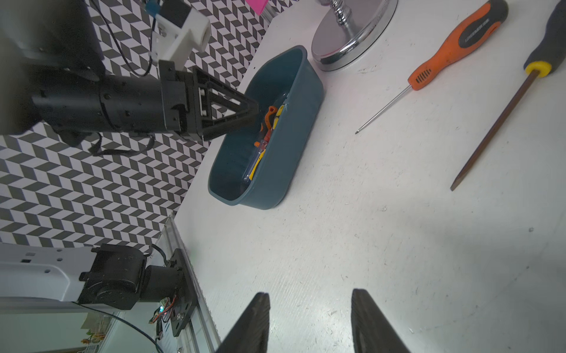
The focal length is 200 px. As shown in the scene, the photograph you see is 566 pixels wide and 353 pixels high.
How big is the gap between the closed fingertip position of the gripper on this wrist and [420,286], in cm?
10.9

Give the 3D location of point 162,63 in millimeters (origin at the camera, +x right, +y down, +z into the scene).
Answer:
(-135, -113, 199)

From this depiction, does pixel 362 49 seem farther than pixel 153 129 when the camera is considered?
Yes

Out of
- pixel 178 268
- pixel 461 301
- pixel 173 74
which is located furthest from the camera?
pixel 178 268

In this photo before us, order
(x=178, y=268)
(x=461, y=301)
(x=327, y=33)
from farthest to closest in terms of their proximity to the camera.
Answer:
(x=178, y=268) → (x=327, y=33) → (x=461, y=301)

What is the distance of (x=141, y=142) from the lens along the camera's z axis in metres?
0.523

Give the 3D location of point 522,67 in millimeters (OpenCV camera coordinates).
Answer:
(176, -86, 154)

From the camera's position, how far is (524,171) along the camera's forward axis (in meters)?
0.133

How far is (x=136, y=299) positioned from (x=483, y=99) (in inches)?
20.40

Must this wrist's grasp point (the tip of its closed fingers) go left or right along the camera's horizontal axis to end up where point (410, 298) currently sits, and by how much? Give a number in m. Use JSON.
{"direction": "right", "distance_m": 0.085}

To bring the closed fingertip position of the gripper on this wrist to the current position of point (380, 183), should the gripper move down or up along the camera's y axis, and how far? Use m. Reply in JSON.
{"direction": "up", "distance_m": 0.051}

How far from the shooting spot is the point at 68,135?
216 mm

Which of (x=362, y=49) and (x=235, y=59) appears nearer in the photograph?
(x=362, y=49)

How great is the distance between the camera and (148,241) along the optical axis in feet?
1.920

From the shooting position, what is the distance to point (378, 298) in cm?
16.4

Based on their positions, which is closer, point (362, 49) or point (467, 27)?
point (467, 27)

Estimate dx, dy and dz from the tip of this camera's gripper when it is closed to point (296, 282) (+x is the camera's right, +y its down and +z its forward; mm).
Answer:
(-1, 53, 127)

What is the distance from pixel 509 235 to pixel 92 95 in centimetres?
36.8

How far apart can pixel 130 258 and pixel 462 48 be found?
1.717ft

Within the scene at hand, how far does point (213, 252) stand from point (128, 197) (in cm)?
36.0

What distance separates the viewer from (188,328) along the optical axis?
0.325m

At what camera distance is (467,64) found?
0.598 feet

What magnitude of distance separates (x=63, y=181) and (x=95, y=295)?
328 mm

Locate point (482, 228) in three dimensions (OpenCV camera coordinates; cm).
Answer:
(12.9, 2.9, 13.7)

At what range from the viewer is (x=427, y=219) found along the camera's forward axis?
16.1cm

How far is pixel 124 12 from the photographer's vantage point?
446 mm

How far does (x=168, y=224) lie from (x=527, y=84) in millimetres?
718
